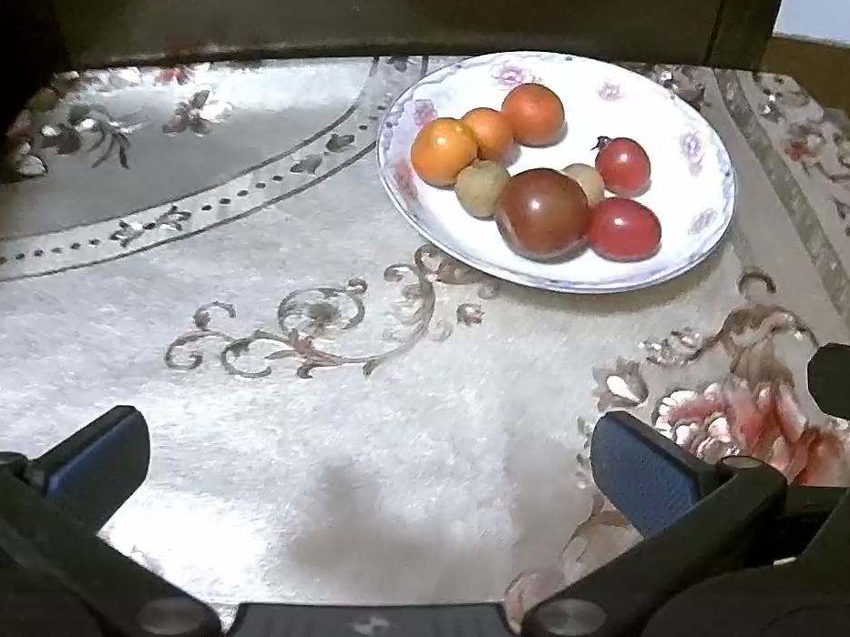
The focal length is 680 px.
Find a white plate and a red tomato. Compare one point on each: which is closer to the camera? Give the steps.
White plate: pixel (690, 195), depth ≈ 32.0 cm
Red tomato: pixel (624, 231), depth ≈ 29.0 cm
Compare the depths: 29.0 < 32.0
Answer: red tomato
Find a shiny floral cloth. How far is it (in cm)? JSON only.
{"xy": [371, 420], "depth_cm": 26.3}
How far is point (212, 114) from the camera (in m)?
0.402
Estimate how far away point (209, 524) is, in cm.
23.1
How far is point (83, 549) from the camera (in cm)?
7.0
